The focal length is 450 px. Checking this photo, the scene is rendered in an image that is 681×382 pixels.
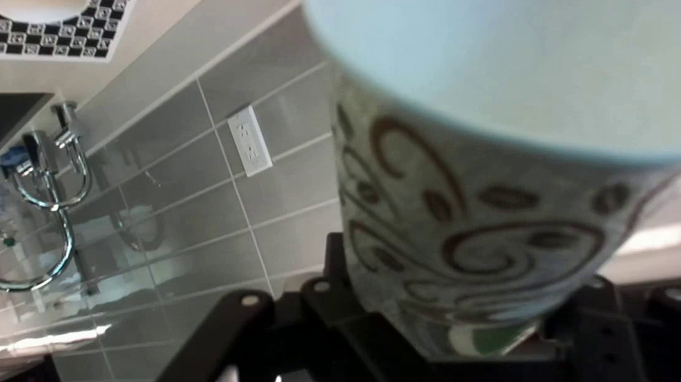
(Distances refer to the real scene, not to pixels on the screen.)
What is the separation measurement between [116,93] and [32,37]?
1.258 feet

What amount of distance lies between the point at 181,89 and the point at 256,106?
20.0cm

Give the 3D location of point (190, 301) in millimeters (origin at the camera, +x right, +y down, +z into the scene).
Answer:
(-356, 262, 1076)

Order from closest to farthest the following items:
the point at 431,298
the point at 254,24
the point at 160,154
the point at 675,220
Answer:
1. the point at 431,298
2. the point at 675,220
3. the point at 254,24
4. the point at 160,154

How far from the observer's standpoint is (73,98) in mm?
1071

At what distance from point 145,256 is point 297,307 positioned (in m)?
1.131

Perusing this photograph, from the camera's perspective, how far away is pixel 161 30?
88.7cm

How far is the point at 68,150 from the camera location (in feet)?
3.986

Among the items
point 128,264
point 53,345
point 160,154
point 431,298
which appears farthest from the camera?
point 53,345

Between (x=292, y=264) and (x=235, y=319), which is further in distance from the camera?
(x=292, y=264)

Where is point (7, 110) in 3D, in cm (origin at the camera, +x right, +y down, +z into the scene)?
(-72.8, -17.6, 101.0)

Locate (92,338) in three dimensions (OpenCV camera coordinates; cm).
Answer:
(-75.9, 45.2, 139.1)

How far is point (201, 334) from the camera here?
101 millimetres

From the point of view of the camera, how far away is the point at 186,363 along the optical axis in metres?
0.092

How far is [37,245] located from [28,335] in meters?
0.446

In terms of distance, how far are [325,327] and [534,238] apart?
50mm

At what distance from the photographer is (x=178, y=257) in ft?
3.486

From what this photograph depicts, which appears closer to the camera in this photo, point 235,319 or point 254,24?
point 235,319

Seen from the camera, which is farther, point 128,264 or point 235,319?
point 128,264

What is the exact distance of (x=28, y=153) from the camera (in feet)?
4.143

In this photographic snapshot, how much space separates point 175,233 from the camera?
105.0cm

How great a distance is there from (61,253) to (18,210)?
9.03 inches

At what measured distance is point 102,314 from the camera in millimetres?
1326
